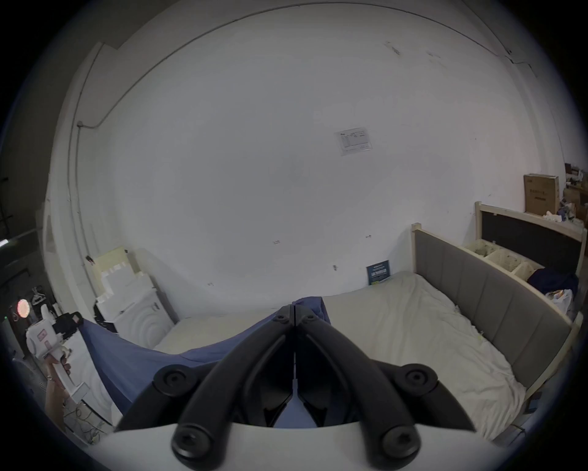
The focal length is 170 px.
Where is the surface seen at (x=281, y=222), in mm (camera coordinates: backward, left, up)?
(-1146, 78, 90)

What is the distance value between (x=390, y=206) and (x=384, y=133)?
1.688 feet

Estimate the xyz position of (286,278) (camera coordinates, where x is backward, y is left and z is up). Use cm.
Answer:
(-122.4, 5.2, -30.6)

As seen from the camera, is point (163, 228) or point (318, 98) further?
point (163, 228)

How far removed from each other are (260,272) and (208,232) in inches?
19.50

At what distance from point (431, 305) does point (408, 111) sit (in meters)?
1.306

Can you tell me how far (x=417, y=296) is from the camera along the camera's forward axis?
0.784 metres

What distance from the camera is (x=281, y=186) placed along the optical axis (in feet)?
3.602

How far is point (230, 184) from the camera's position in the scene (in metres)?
1.116

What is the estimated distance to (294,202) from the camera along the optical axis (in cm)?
111.4

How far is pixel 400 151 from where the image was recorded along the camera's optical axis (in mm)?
977

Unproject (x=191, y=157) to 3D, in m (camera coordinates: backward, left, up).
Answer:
(-1.086, 0.770, 0.594)

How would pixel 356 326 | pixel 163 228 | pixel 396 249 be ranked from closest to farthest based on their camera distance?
pixel 356 326, pixel 396 249, pixel 163 228

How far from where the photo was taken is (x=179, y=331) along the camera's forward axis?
1.089 metres

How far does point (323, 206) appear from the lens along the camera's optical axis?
3.629ft

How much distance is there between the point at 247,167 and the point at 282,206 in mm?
354

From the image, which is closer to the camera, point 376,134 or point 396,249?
point 376,134

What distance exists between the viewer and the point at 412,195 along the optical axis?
1032 mm

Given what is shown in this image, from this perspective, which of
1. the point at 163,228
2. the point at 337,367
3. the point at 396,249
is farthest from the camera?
the point at 163,228

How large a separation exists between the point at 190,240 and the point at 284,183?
856 mm

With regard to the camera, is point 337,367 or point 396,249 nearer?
point 337,367

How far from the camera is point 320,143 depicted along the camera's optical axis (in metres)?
1.018

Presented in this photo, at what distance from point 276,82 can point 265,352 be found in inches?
56.14
